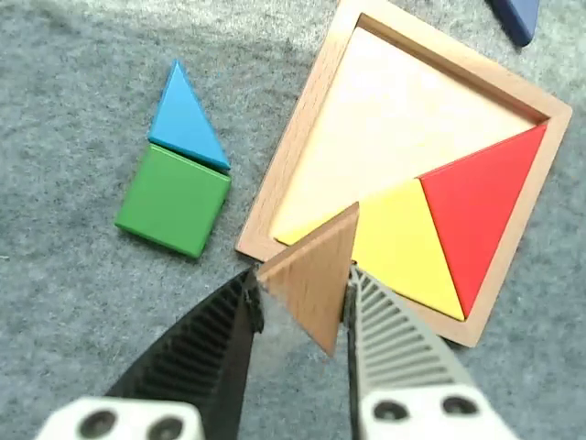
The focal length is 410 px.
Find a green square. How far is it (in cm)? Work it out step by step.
Position in the image: (176, 196)
Opposite edges: (132, 183), (214, 219)
Span in the image = sqrt((214 - 132)**2 + (219 - 183)**2) = 90 px
Actual span ~ 3.4 cm
Distance = focal length * actual span / span in the image = 410 * 3.4 / 90 = 15.5 cm
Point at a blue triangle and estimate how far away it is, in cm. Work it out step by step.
Position in the image: (181, 128)
Opposite edges: (149, 140), (203, 114)
Span in the image = sqrt((203 - 149)**2 + (140 - 114)**2) = 60 px
Actual span ~ 2.4 cm
Distance = focal length * actual span / span in the image = 410 * 2.4 / 60 = 16.4 cm
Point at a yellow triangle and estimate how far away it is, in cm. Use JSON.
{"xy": [397, 247], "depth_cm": 18.1}
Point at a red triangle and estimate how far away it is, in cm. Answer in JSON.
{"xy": [471, 192], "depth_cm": 18.5}
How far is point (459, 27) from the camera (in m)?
0.19
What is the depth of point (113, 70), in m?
0.17
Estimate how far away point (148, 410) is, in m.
0.07
